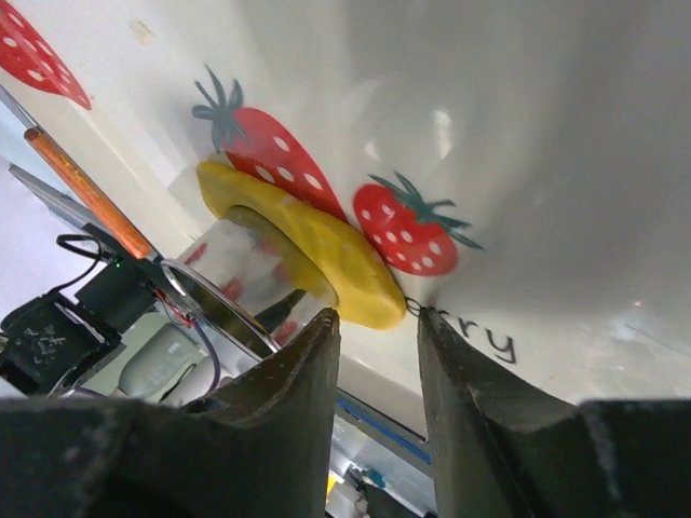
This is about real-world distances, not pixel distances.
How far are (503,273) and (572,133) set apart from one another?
44 millimetres

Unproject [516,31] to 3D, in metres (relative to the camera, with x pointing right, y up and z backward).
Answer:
(0.024, 0.031, -0.062)

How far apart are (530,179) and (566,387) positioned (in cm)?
7.6

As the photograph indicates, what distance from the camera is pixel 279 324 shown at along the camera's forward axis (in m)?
0.151

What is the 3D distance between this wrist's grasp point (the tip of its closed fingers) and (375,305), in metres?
0.004

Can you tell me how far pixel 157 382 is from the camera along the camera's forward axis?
2.931ft

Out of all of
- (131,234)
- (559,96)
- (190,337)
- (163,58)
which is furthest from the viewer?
(190,337)

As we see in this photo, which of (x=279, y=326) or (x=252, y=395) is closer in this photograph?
(x=252, y=395)

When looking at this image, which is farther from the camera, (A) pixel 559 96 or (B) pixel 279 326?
(B) pixel 279 326

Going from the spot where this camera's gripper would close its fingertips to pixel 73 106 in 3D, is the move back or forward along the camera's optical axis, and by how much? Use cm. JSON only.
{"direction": "forward", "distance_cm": 7.7}

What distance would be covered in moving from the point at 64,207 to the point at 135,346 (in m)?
0.353

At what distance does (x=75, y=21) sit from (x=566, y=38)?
0.153 metres

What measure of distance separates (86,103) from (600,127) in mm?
214

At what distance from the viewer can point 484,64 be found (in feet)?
0.228

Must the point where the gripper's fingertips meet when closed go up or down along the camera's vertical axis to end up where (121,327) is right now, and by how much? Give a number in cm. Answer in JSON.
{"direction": "down", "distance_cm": 5.3}

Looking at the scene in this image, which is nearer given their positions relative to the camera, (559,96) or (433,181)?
(559,96)

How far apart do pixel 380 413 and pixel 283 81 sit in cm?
25.8

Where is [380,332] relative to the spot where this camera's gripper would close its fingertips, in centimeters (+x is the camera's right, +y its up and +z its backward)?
(0.4, -1.3, -4.3)

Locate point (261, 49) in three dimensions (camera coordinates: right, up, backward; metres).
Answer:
(-0.018, 0.046, -0.103)

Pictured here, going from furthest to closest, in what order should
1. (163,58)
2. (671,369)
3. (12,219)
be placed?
(12,219) → (163,58) → (671,369)

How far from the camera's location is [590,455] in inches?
1.26

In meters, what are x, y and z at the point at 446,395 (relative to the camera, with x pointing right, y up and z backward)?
(0.017, -0.023, -0.077)

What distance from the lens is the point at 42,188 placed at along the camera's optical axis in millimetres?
592

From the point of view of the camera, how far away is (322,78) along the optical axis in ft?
0.319

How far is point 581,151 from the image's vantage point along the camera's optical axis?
0.069 metres

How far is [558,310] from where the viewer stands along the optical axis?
103 mm

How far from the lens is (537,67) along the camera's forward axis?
0.210 feet
